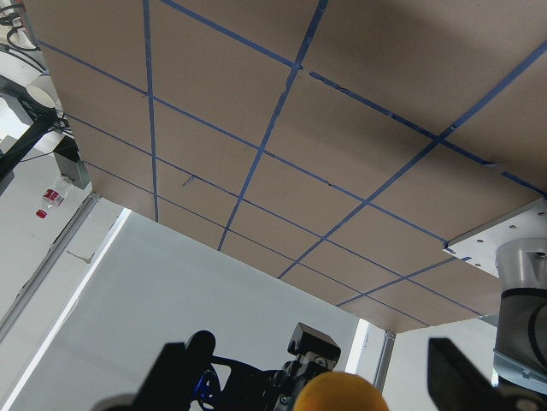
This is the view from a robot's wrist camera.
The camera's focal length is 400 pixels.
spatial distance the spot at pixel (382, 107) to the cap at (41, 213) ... 123.5 cm
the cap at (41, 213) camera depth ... 135.1 cm
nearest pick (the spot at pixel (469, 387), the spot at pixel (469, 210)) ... the spot at pixel (469, 387)
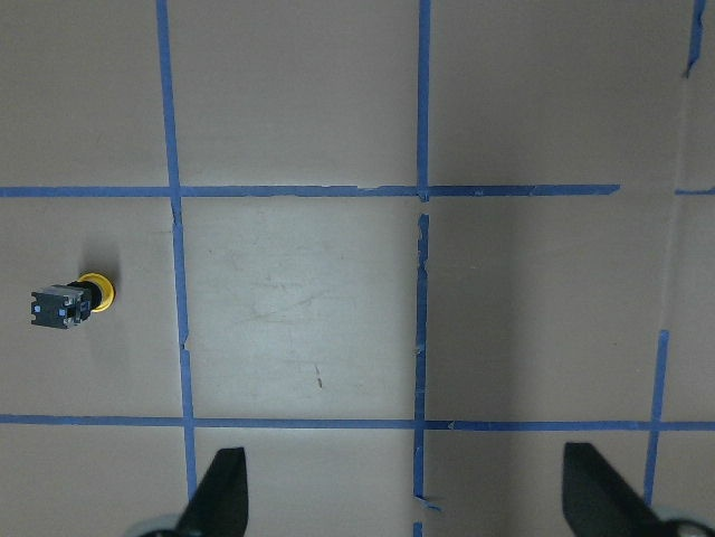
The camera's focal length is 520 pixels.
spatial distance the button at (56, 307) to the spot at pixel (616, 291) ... 51.8 cm
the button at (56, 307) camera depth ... 44.9 cm
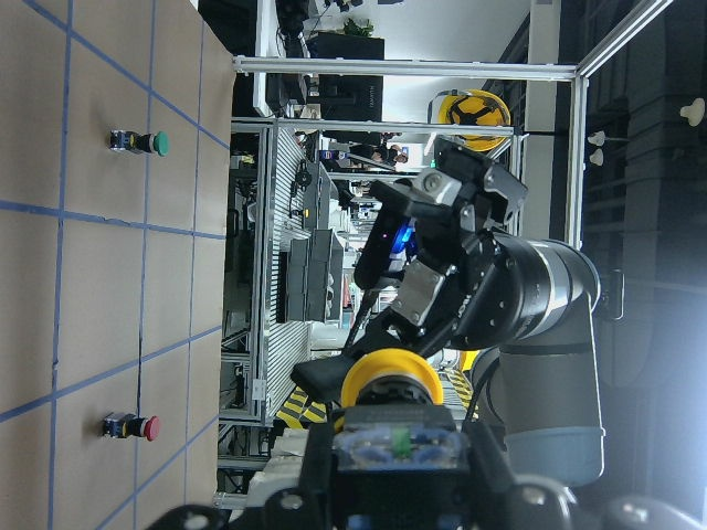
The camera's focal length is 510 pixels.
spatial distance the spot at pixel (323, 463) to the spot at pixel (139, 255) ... 86.1 cm
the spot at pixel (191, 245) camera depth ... 114.4 cm
